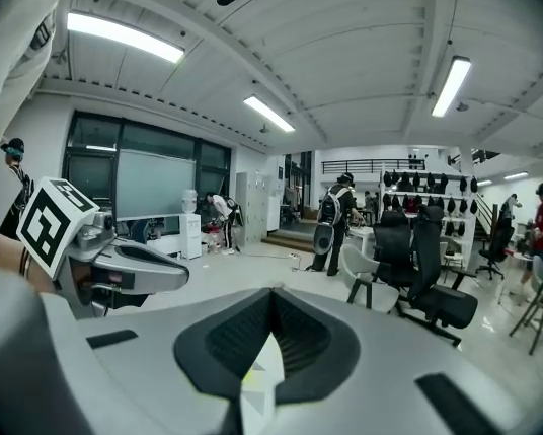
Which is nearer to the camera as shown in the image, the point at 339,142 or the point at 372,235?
the point at 372,235

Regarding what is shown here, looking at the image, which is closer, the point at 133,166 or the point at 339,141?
the point at 133,166

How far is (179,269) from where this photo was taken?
0.526ft

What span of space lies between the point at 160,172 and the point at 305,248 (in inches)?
136.48

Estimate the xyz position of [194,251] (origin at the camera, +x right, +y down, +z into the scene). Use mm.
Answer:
(-1462, 655, 2671)

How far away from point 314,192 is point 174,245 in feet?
17.57

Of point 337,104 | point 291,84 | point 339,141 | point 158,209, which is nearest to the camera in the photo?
point 291,84

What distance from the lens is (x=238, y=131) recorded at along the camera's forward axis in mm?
3424

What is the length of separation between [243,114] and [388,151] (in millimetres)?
5900

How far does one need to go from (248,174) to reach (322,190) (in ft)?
13.00

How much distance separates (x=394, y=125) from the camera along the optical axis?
2312 millimetres

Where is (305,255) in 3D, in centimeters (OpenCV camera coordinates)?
(72.5, 80.4, 317.6)

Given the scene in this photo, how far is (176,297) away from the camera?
1.50 metres

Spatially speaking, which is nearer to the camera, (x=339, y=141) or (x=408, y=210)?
(x=408, y=210)

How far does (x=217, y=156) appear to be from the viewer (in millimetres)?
3631

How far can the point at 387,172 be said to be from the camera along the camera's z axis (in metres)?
2.37

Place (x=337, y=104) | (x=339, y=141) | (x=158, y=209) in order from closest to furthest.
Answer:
(x=337, y=104), (x=158, y=209), (x=339, y=141)

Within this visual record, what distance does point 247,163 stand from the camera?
13.009 feet

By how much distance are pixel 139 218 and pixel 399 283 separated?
3.85 m

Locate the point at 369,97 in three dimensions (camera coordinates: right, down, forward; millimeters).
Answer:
(1512, -1842, 1740)

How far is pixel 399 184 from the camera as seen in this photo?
230.2 cm

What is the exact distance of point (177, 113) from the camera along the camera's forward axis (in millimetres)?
2275

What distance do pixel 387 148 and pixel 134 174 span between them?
8.06 metres
